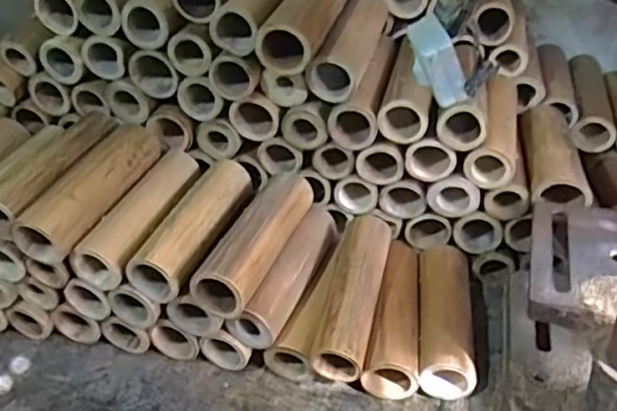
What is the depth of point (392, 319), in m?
0.642
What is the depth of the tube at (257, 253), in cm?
63.4
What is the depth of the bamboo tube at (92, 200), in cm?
65.4
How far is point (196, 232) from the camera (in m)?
0.641
